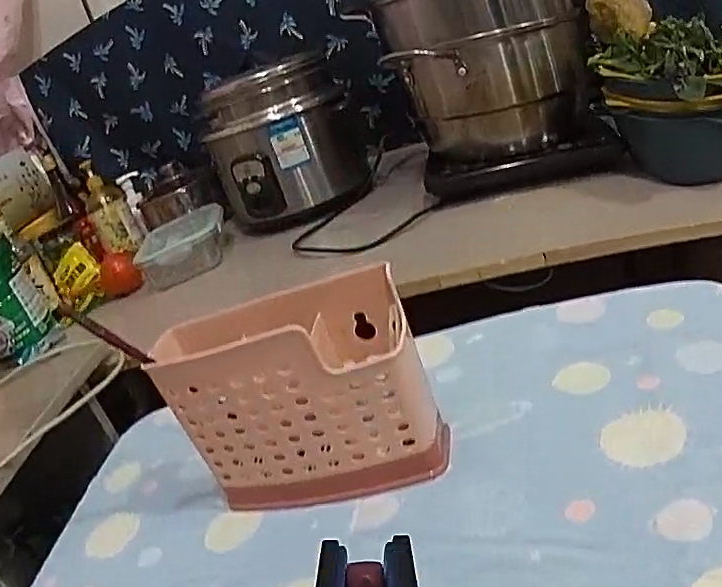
Tell me how far into the scene the spot at pixel (287, 543) sits, measured from the camera. Report lengths in inches.

About 16.4 inches

How much distance separates the camera from the spot at pixel (634, 372) (inches)?

About 17.8 inches

Which of these is closer to the viewer: the spot at pixel (100, 63) or the spot at pixel (405, 13)?

The spot at pixel (405, 13)

Camera-to-spot at pixel (516, 145) range (inches)?

About 31.7 inches

Order the spot at pixel (325, 200) and the spot at pixel (489, 507) by distance to the camera: which is closest?

The spot at pixel (489, 507)

